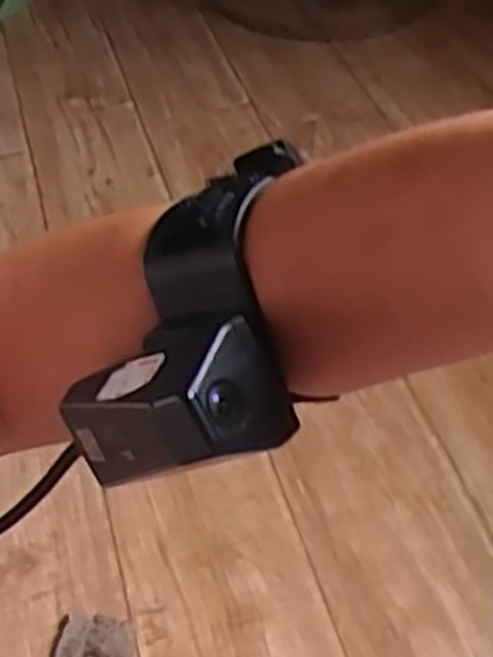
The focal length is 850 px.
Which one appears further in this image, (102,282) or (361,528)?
(361,528)

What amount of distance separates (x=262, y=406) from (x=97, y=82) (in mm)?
1022

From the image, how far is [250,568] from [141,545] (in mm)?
91

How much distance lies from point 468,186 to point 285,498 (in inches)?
22.94

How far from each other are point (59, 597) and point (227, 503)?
15.9cm

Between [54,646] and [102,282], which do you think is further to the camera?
[54,646]

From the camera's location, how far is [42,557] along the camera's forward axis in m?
0.694

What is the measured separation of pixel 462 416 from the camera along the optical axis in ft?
2.535

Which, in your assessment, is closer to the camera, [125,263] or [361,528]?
[125,263]

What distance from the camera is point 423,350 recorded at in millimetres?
213

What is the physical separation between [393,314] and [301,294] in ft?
0.078

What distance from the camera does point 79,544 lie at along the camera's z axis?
70.1 centimetres

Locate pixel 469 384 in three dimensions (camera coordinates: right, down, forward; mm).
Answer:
(201, 51, 789)

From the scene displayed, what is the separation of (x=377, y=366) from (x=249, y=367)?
0.039 meters

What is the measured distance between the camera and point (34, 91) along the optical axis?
3.782 feet

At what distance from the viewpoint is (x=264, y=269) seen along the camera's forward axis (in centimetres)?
21.9

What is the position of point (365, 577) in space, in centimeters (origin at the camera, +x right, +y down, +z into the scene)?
(9.3, 19.7, 68.4)

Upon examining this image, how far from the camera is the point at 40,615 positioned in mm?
663

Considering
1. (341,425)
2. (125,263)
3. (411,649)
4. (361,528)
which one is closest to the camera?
(125,263)

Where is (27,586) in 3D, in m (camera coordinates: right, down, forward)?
(-0.176, 0.207, 0.678)

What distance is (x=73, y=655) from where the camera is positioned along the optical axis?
0.639 m

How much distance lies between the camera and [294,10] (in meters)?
1.207

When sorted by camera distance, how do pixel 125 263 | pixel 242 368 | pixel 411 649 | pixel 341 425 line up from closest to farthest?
1. pixel 242 368
2. pixel 125 263
3. pixel 411 649
4. pixel 341 425
